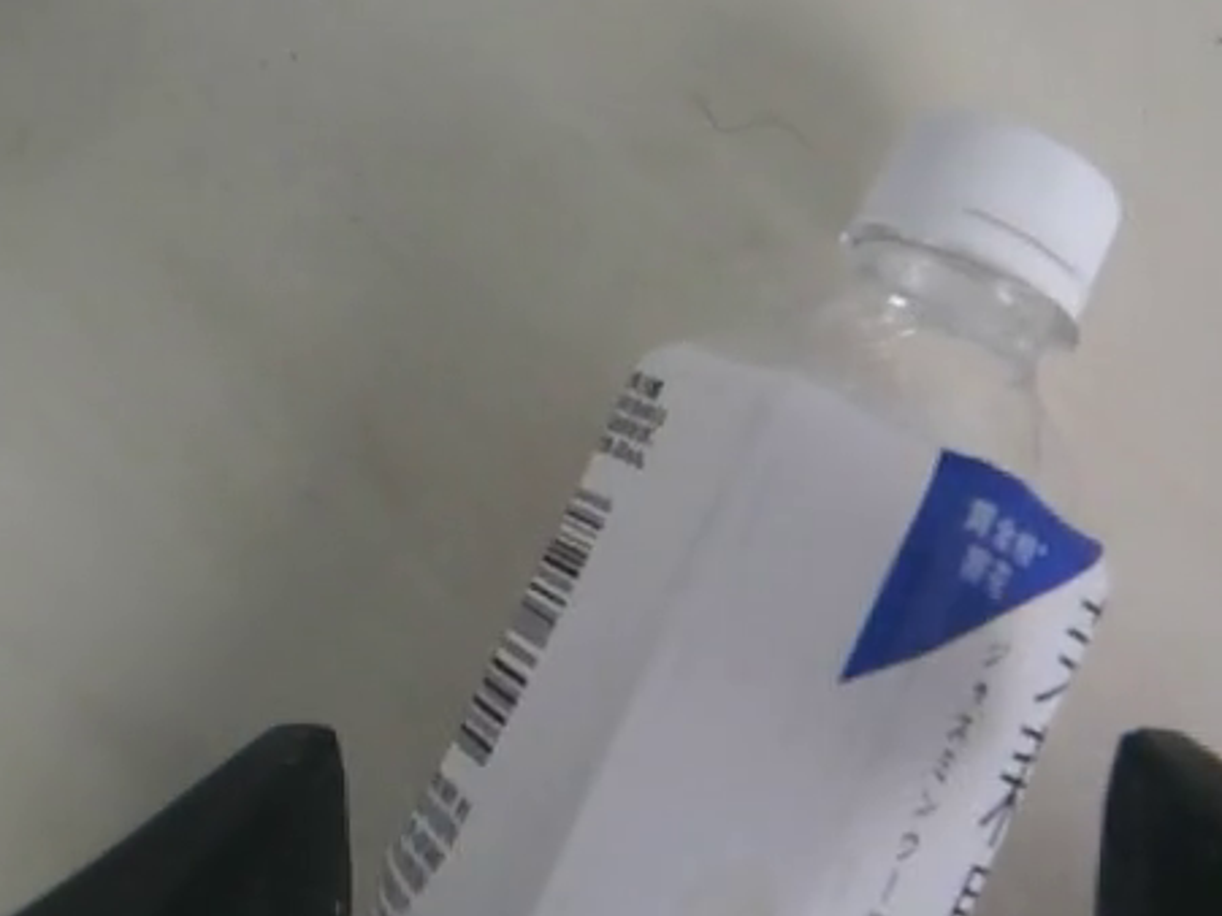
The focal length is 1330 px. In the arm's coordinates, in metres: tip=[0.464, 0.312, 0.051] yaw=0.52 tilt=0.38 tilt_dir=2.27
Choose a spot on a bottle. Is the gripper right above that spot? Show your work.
Bottle: at (686, 871)
Where the gripper would land: (745, 791)
Gap right in the image ≈ -0.006 m
Gap up in the image ≈ -0.008 m
Image right, in the arm's axes = (cos(yaw), sin(yaw)) = (cos(0.52), sin(0.52)) = (0.868, 0.497)
Image up, in the arm's axes = (-sin(yaw), cos(yaw)) = (-0.497, 0.868)
Move = gap right × image right + gap up × image up = -0.006 × (0.868, 0.497) + (-0.008) × (-0.497, 0.868) = (-0.001, -0.010) m
Target = tip + move = (0.464, 0.312) + (-0.001, -0.010) = (0.463, 0.302) m
Distance to move = √((-0.001)² + (-0.010)²) = 0.010 m
Lined up (within 0.02 m)? 0.010 < 0.02, so yes
